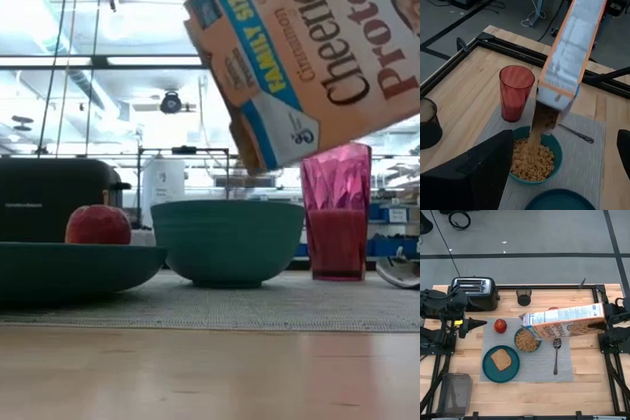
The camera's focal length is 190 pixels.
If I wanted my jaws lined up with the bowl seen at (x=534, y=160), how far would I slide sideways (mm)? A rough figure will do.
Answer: Left 54 mm
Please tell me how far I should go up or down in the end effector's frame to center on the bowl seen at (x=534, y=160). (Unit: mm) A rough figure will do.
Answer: Down 226 mm
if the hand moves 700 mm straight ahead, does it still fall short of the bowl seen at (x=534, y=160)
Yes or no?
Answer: No
